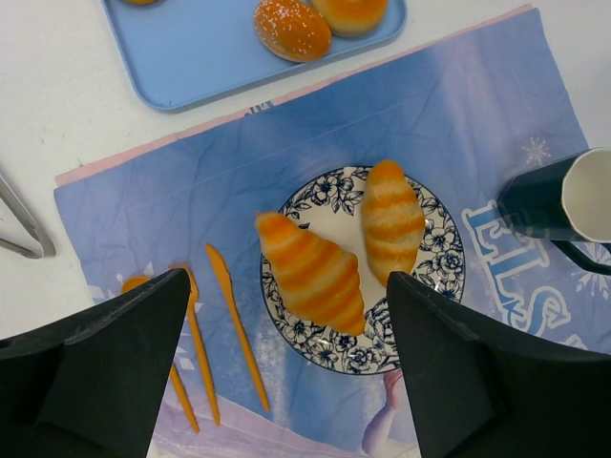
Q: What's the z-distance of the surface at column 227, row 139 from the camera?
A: 0.394 metres
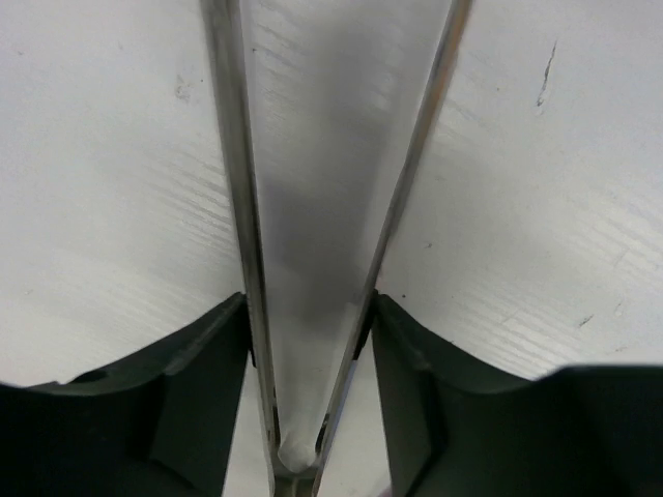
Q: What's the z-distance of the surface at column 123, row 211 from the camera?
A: 0.139 metres
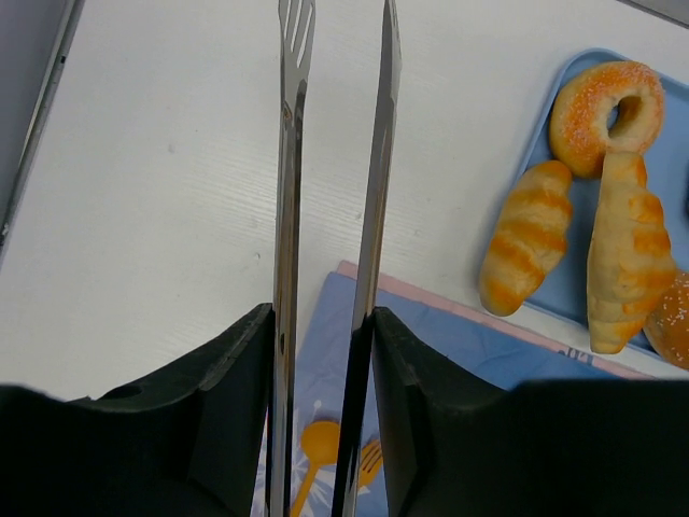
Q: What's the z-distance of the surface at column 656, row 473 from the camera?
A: 0.030 metres
